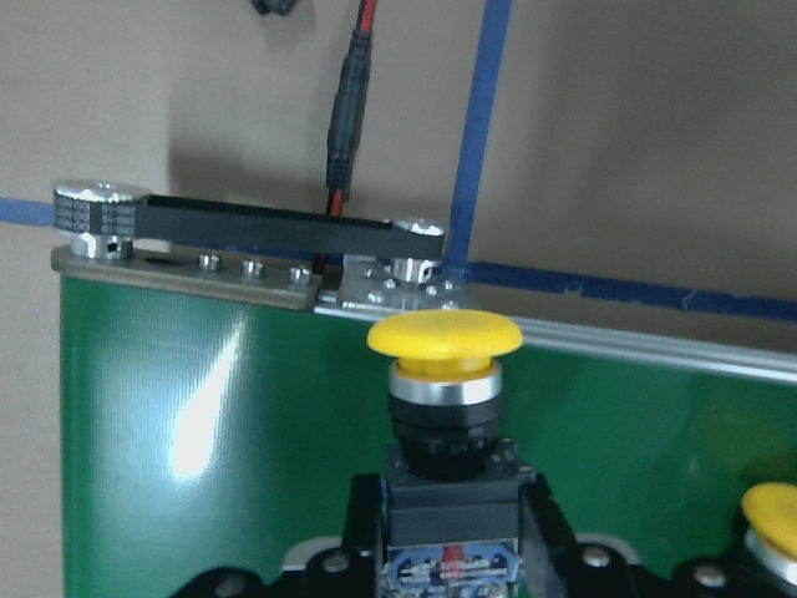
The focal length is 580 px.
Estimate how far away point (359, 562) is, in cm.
11.3
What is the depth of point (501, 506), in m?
0.145
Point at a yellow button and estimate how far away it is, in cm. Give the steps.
Pixel: (767, 503)
Edge pixels: (769, 482), (769, 546)
Size in the image = 546 - 482 = 64 px
Physical size ~ 2.1 cm
Depth = focal length * physical size / size in the image = 580 * 2.1 / 64 = 19.0 cm
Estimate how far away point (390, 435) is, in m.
0.192
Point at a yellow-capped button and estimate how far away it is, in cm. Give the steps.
Pixel: (436, 343)
Edge pixels: (367, 344), (521, 344)
Size in the image = 521 - 367 = 154 px
Physical size ~ 4.1 cm
Depth = focal length * physical size / size in the image = 580 * 4.1 / 154 = 15.4 cm
